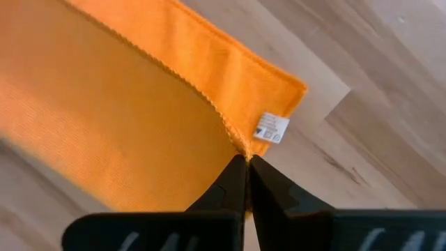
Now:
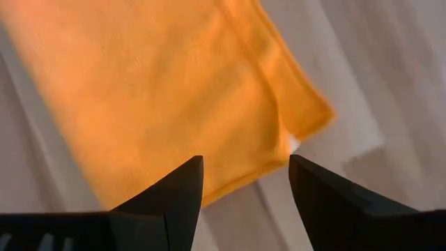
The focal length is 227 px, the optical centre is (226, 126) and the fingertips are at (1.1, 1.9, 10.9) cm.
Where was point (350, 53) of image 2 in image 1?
[296, 27]
